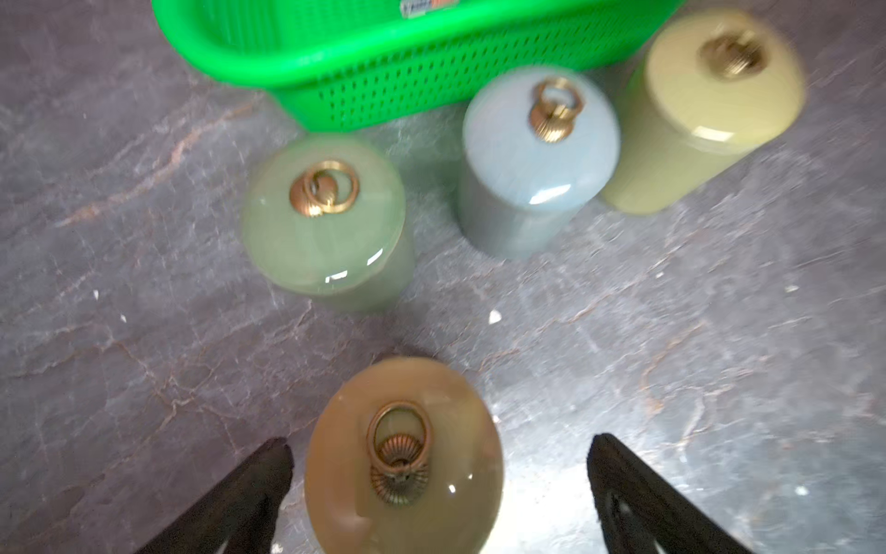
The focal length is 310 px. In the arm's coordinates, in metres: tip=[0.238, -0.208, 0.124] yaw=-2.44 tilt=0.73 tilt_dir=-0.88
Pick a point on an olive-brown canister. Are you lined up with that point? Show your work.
Olive-brown canister: pixel (402, 460)
Where the gripper would land if lowered vertically: (439, 434)
Error right in the picture ~ -0.014 m
Error up in the picture ~ -0.007 m
Picture right, in the arm's axes = (cos(yaw), sin(yaw)) = (cos(-2.44), sin(-2.44)) = (-0.764, -0.645)
Picture up, in the arm's axes = (-sin(yaw), cos(yaw)) = (0.645, -0.764)
Move = error right * picture right + error up * picture up = -0.014 * (-0.764, -0.645) + (-0.007) * (0.645, -0.764) = (0.006, 0.014) m
Goal = tip + move = (0.238, -0.208) + (0.006, 0.014) = (0.244, -0.194) m
Distance to move = sqrt(0.006**2 + 0.014**2) = 0.015 m
Lined up (within 0.02 m)? 0.015 < 0.02, so yes
